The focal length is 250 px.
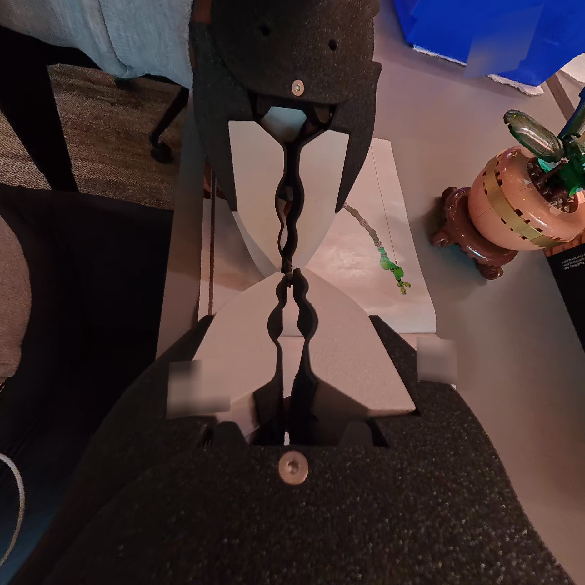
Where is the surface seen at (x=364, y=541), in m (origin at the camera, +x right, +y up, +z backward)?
(0.012, -0.040, -0.040)

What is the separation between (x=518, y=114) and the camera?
16.5 cm

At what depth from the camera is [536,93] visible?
0.39m

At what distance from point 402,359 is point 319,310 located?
3.4 cm

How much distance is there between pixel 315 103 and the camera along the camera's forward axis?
122 mm

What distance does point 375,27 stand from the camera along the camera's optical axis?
32.9cm

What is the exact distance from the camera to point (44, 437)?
0.20 m

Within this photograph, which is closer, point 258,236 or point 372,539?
point 372,539

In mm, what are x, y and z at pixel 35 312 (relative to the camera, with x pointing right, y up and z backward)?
(-196, -15, -194)

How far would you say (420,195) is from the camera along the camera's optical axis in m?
0.25

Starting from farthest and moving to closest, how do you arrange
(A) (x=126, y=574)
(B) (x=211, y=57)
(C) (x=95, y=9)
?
1. (C) (x=95, y=9)
2. (B) (x=211, y=57)
3. (A) (x=126, y=574)

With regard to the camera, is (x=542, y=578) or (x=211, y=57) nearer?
(x=542, y=578)

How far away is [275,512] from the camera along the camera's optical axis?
0.142 ft

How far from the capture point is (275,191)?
135 millimetres

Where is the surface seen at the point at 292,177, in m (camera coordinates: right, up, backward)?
(0.000, 0.065, -0.141)

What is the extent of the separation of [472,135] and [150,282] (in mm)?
426

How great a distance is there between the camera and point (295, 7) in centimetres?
10.4

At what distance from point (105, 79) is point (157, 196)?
586 mm

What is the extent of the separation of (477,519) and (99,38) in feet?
0.95

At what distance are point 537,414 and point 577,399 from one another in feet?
0.18

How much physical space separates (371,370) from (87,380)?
272 mm

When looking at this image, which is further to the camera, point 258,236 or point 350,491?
point 258,236

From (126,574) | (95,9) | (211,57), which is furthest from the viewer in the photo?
(95,9)
